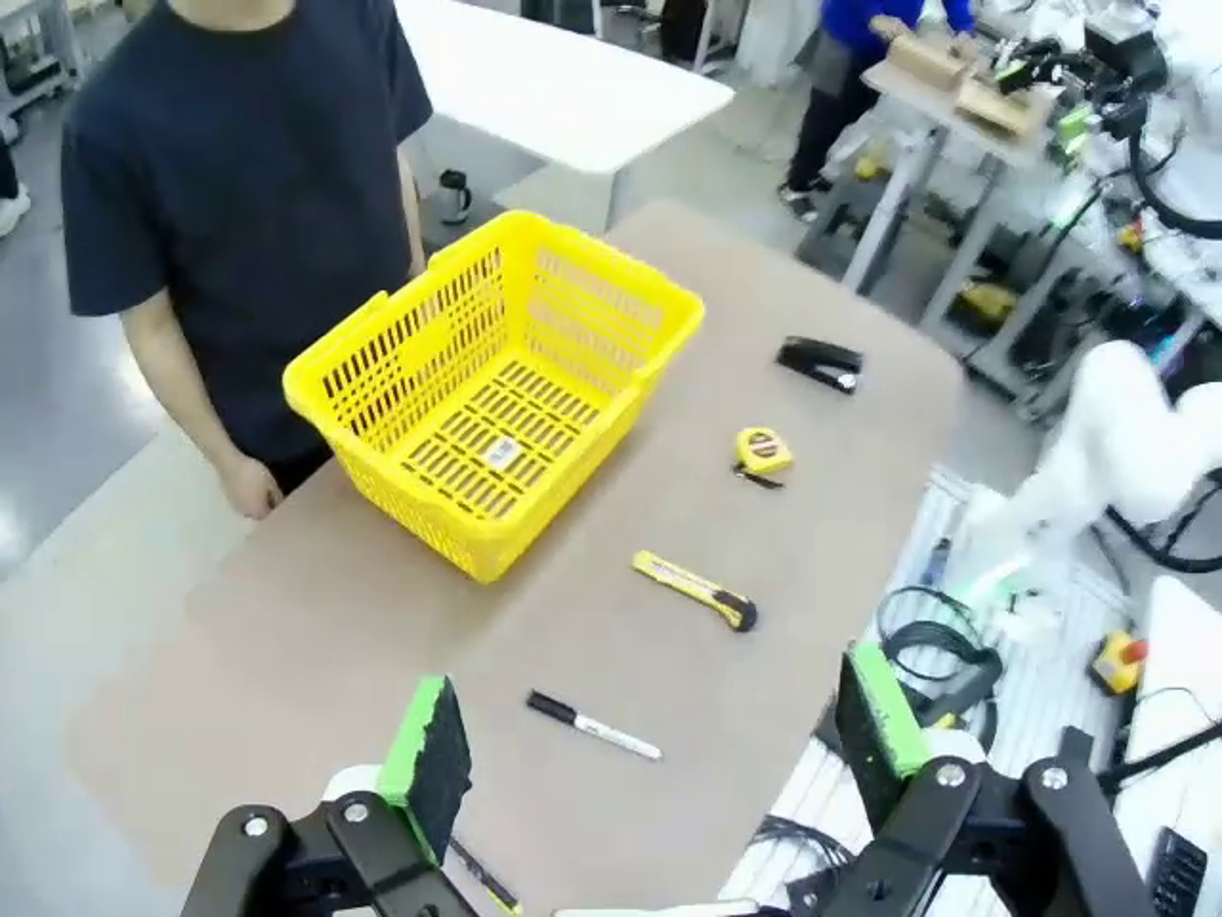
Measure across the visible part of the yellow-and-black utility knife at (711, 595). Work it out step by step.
True span ≈ 14.3 cm
Edges: (639, 552), (755, 622)
Span in pixels = √((755 − 639)² + (622 − 552)²) = 135 px
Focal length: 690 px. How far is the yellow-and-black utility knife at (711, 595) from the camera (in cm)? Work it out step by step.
Distance = focal length × true span ÷ span in pixels = 690 × 14.3 ÷ 135 = 73.1 cm
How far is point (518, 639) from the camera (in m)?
0.662
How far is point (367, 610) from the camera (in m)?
0.652
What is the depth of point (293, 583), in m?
0.655
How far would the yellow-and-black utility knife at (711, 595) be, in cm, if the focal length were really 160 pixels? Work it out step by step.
Distance = focal length × true span ÷ span in pixels = 160 × 14.3 ÷ 135 = 16.9 cm
